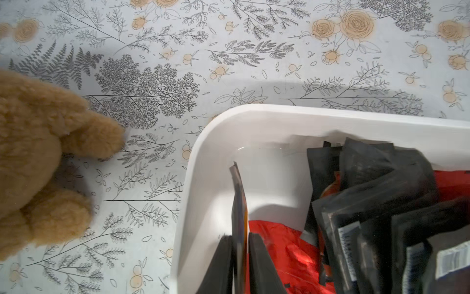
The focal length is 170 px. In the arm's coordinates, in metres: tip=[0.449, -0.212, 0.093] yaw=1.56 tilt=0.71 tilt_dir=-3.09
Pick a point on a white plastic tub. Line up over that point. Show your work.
White plastic tub: at (263, 136)
Going straight down, the gripper lands at: (237, 241)
Offset right in the picture ≈ 0.023 m
Offset up in the picture ≈ 0.075 m
Picture right, in the arm's axes = (cos(yaw), sin(yaw)) = (cos(1.56), sin(1.56)) = (0.011, 1.000)
Picture up, in the arm's axes = (-sin(yaw), cos(yaw)) = (-1.000, 0.011)
Move = offset right * picture right + offset up * picture up = 0.023 * (0.011, 1.000) + 0.075 * (-1.000, 0.011) = (-0.075, 0.024) m
New position = tip + move = (0.449, -0.212) + (-0.075, 0.024) = (0.374, -0.188) m
Distance to move = sqrt((-0.075)^2 + 0.024^2) = 0.079 m
Lined up to begin with (within 0.02 m)? 0.079 >= 0.02, so no
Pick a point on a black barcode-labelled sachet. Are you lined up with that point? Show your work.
Black barcode-labelled sachet: at (345, 231)
Going straight down, the gripper lands at: (237, 241)
Offset right in the picture ≈ 0.070 m
Offset up in the picture ≈ 0.002 m
Picture right, in the arm's axes = (cos(yaw), sin(yaw)) = (cos(1.56), sin(1.56)) = (0.011, 1.000)
Picture up, in the arm's axes = (-sin(yaw), cos(yaw)) = (-1.000, 0.011)
Move = offset right * picture right + offset up * picture up = 0.070 * (0.011, 1.000) + 0.002 * (-1.000, 0.011) = (-0.001, 0.070) m
New position = tip + move = (0.449, -0.212) + (-0.001, 0.070) = (0.448, -0.142) m
Distance to move = sqrt((-0.001)^2 + 0.070^2) = 0.070 m
Lined up (within 0.02 m)? 0.070 >= 0.02, so no
